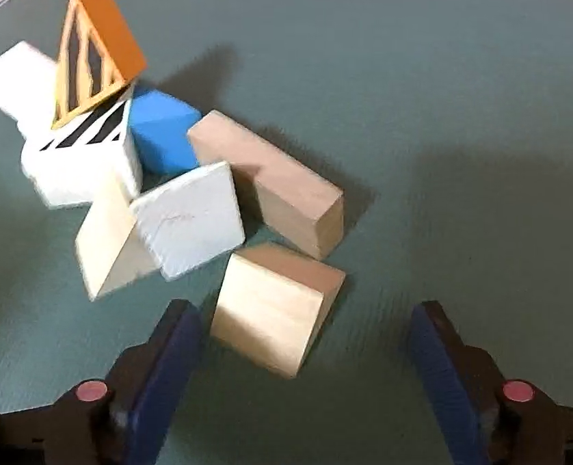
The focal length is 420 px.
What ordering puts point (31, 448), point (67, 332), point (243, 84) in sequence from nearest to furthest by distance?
point (31, 448) → point (67, 332) → point (243, 84)

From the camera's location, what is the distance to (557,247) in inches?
5.51

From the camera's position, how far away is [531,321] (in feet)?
0.407

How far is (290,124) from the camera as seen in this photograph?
0.185 metres

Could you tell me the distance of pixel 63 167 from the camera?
0.470ft

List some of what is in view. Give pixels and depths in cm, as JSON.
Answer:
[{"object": "plain wooden block", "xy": [275, 306], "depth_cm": 11.9}, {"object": "long wooden block", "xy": [275, 182], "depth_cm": 13.1}, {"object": "blue block", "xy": [162, 134], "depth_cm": 15.3}]

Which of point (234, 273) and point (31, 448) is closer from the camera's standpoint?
point (31, 448)

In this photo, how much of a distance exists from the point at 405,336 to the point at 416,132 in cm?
9.5

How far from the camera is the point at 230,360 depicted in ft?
0.410

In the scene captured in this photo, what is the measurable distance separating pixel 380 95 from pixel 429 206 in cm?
7.0

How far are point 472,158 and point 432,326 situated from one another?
98 mm

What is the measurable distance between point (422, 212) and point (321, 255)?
4.5 centimetres

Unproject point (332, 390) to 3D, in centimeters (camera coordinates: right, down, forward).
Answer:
(1.3, 4.6, 11.8)

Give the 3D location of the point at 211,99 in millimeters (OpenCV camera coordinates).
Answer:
(-37, -65, 199)

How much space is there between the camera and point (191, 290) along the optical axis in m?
0.139

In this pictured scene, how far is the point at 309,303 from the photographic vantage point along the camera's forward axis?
11.6cm

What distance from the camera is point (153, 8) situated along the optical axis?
10.64 inches
